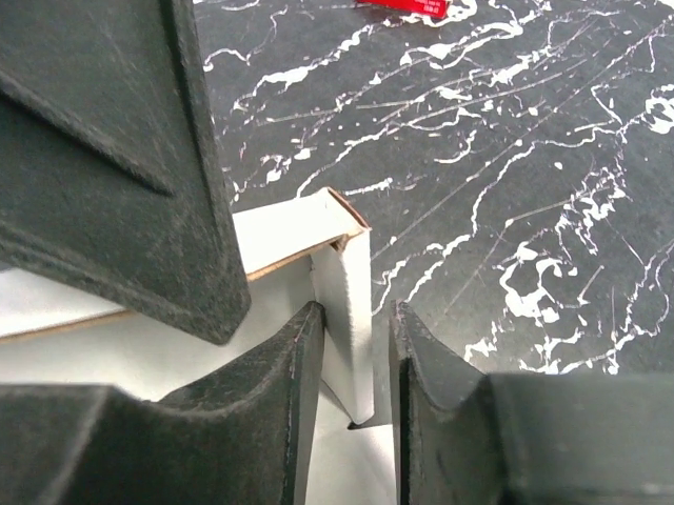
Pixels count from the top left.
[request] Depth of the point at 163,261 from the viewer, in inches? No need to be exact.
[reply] 4 in.
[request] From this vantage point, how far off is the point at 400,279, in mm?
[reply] 203 mm.
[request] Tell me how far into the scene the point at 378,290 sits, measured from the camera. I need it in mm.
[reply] 199 mm.
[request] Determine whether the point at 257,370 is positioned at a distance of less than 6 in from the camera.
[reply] Yes.
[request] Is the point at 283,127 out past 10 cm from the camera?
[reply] Yes.
